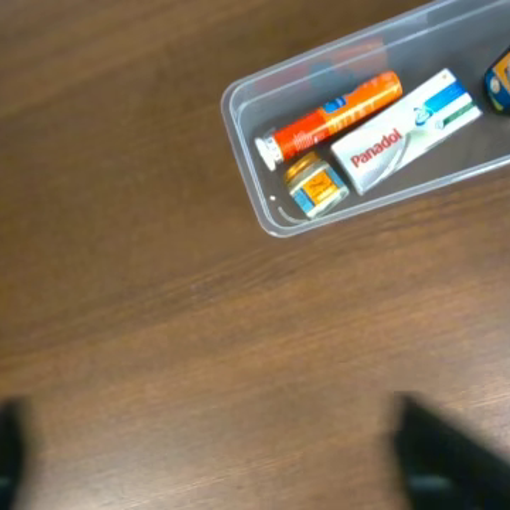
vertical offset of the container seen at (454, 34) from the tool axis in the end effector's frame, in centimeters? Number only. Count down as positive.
-7.1
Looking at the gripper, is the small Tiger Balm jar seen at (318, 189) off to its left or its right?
right
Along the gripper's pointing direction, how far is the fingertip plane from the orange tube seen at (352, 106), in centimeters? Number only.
36.7
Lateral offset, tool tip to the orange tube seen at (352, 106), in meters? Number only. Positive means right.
0.127
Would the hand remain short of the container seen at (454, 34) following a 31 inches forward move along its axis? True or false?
false
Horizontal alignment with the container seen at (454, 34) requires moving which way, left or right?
right
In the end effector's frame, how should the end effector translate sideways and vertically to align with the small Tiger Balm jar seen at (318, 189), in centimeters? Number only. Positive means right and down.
[9.5, 5.8]
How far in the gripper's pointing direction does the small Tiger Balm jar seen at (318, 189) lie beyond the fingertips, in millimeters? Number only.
333
